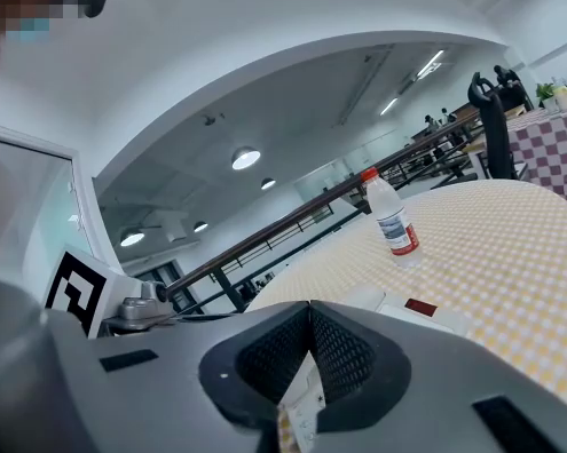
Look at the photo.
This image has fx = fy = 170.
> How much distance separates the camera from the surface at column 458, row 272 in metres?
0.19 meters
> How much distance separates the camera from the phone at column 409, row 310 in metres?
0.15 meters
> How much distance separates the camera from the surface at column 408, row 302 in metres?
0.16 meters
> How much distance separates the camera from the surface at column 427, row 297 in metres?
0.21 meters
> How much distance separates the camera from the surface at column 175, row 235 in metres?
4.13 meters
